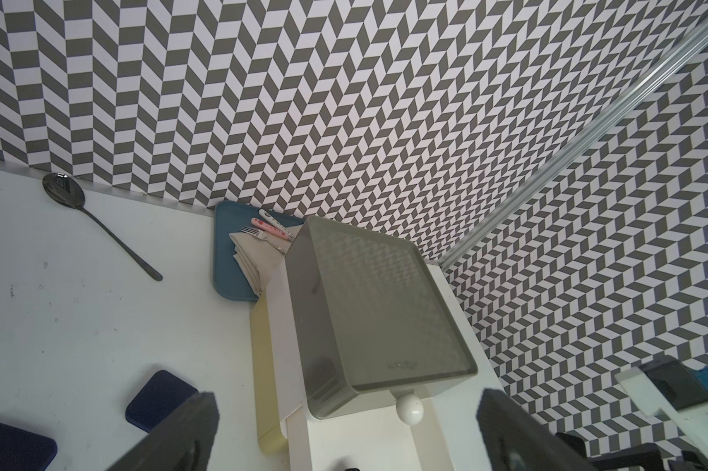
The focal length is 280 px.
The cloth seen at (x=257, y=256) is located 42.1cm from the end effector's fingertips.
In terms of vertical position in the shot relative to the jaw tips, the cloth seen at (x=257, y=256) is further up.
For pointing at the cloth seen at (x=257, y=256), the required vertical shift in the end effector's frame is down.
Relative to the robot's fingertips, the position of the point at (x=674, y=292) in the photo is higher.
